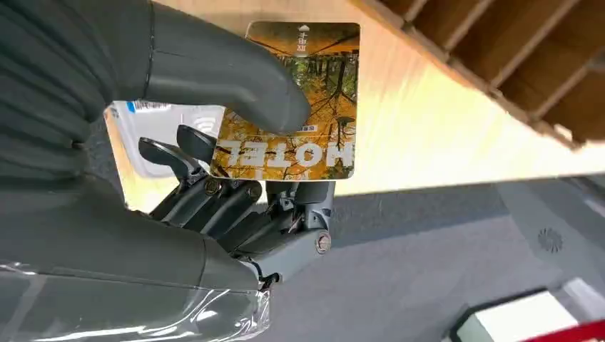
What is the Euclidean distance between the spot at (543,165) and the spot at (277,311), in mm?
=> 1887 mm
